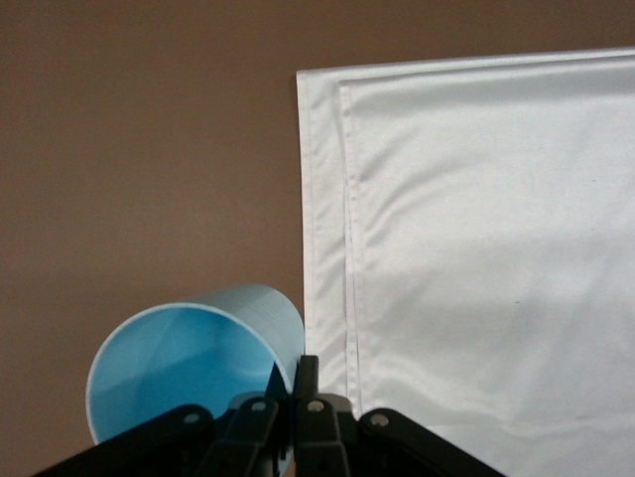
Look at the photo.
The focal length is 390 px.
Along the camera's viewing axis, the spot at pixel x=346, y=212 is 0.392 m out.
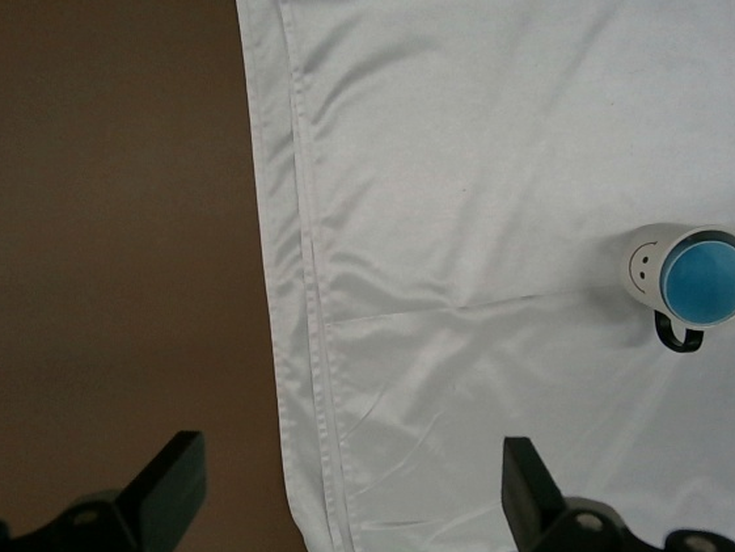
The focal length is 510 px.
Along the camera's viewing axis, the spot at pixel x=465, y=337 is 0.544 m out.
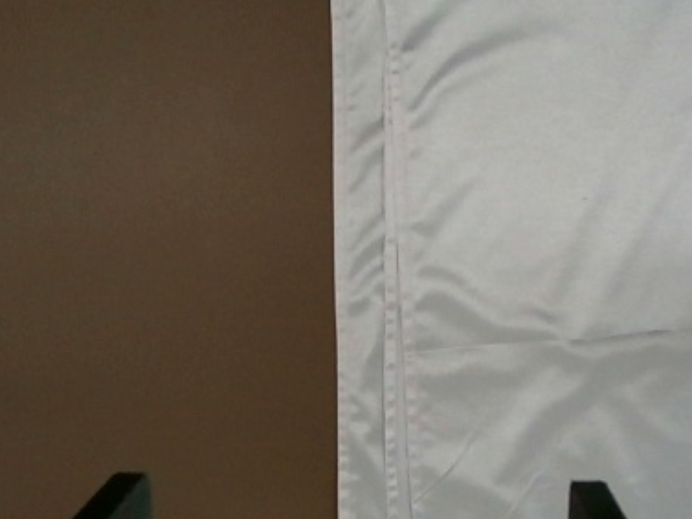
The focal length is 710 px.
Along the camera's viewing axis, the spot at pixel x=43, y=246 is 0.637 m out.
